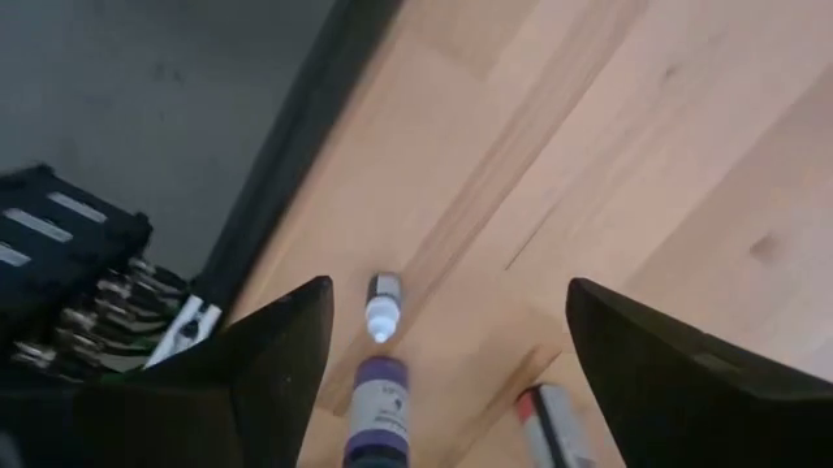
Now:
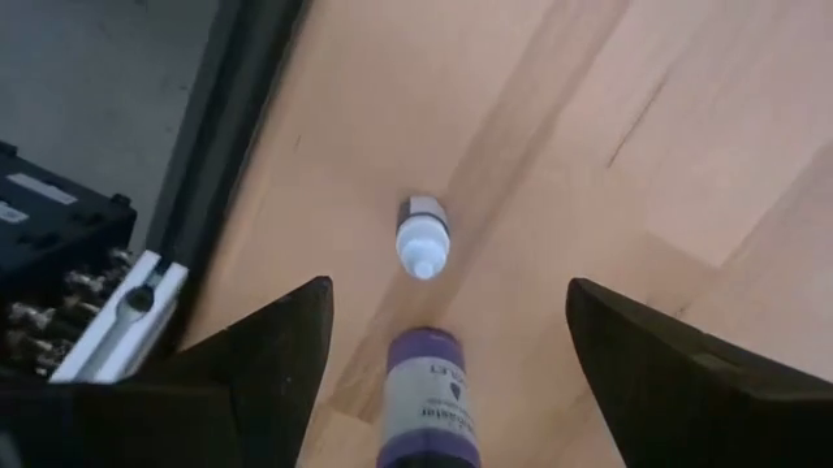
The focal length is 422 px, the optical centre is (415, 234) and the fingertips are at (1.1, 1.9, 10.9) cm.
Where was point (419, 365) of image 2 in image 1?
[375, 386]
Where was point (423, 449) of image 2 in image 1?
[373, 443]
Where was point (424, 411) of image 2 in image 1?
[376, 418]
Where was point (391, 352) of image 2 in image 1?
[357, 373]
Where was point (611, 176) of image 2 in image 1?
[508, 275]
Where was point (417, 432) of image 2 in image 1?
[370, 431]
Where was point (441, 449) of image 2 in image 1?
[385, 443]
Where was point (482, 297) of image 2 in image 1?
[422, 339]
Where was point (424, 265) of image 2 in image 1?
[381, 334]
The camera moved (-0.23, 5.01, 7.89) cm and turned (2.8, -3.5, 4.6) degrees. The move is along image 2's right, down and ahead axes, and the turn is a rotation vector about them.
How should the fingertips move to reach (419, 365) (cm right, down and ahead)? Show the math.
Match in image 1: (375, 386)
Lens distortion: small
Corrected for the turn = (375, 386) rotated by (-2.8, 3.5, -4.6) degrees = (414, 411)
Parallax in y = 411 - 365 = 46 px
Pixels from centre = 411 - 234 = 177 px
Depth = (focal length · move down - pixels from centre · move ahead) / parallax = (422 · 5.01 - 177 · 7.89) / 46 = (2114.22 - 1396.53) / 46 = 717.69 / 46 = 15.6 cm
Right of the camera = (x - centre x) · depth / focal length = (419 - 415) · 15.6 / 422 = 0.1 cm
Down from the camera = (y - centre y) · depth / focal length = (365 - 234) · 15.6 / 422 = 4.8 cm
Offset = (right, down, depth) - fingertips = (0.1, 4.8, 15.6) - (1.1, 1.9, 10.9) = (-1.0, 2.9, 4.7) cm
Between the fingers? no
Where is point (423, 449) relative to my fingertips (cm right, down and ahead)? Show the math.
Match in image 1: (373, 443)
Lens distortion: small, but the shift is too small to rely on once the turn is undone
Depth by eye ≈ 12.4 cm
Right of the camera = (x - centre x) · depth / focal length = (423 - 415) · 12.4 / 422 = 0.2 cm
Down from the camera = (y - centre y) · depth / focal length = (449 - 234) · 12.4 / 422 = 6.3 cm
Offset = (right, down, depth) - fingertips = (0.2, 6.3, 12.4) - (1.1, 1.9, 10.9) = (-0.9, 4.4, 1.5) cm
Between the fingers? no
